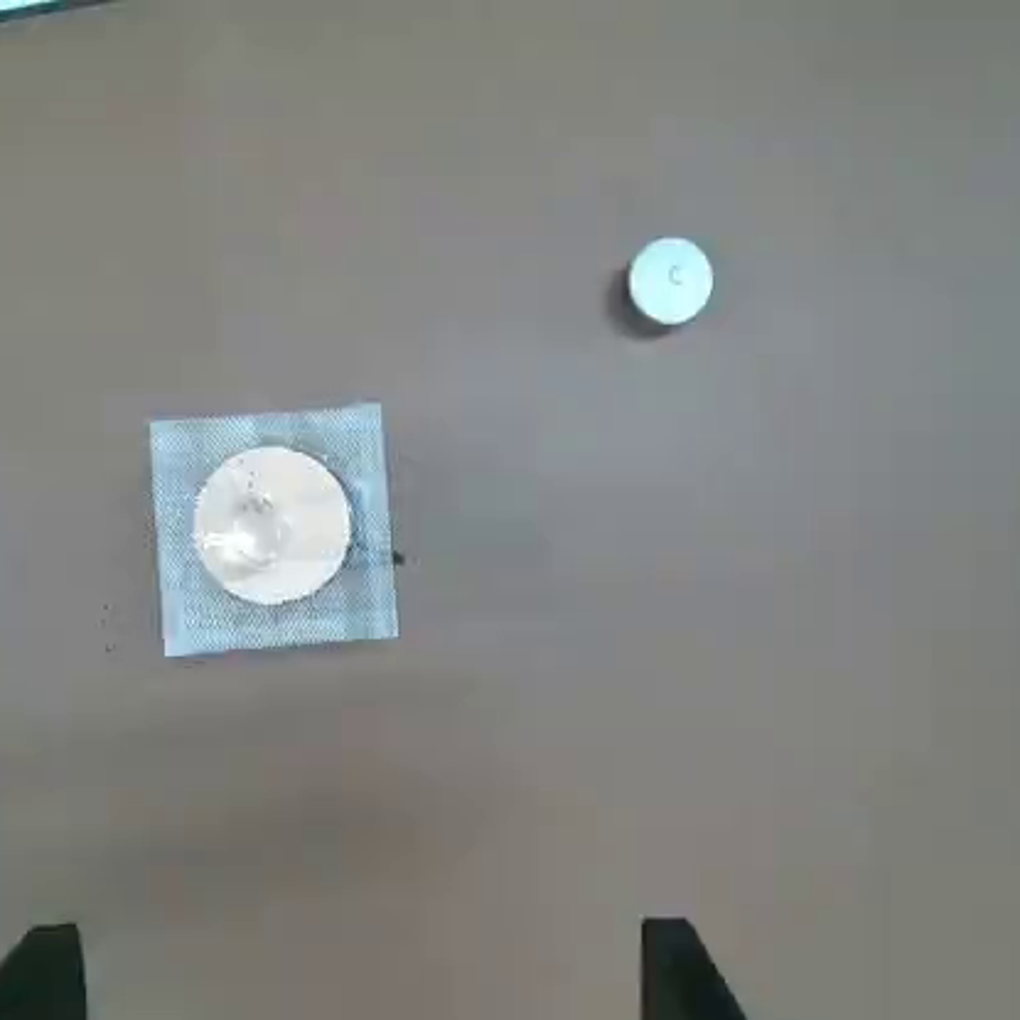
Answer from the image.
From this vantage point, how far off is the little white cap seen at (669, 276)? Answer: Roughly 23.2 in
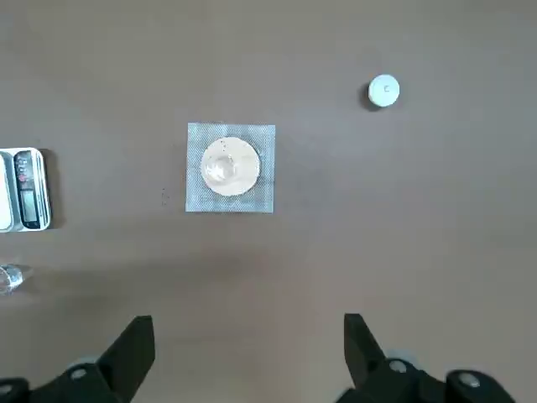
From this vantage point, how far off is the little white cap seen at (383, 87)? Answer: Roughly 21.3 in
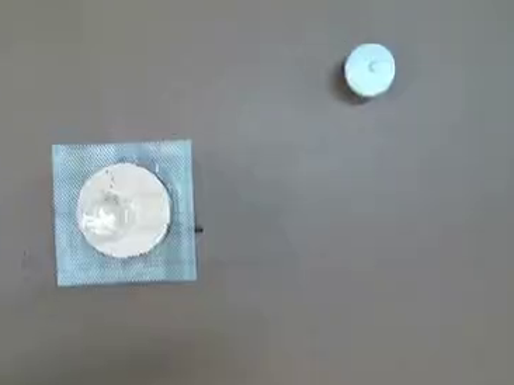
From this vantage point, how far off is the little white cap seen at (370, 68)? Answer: Roughly 21.9 in
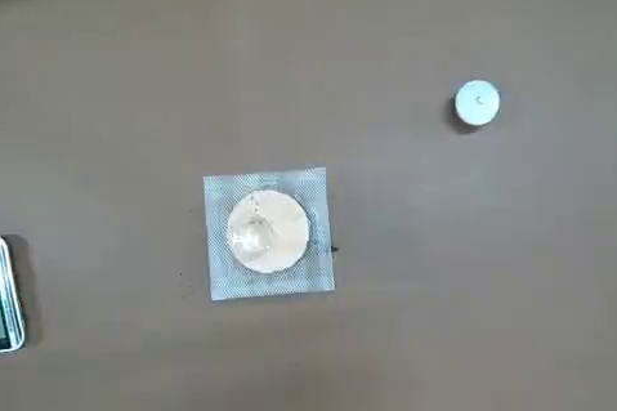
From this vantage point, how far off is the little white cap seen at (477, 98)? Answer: Roughly 23.1 in
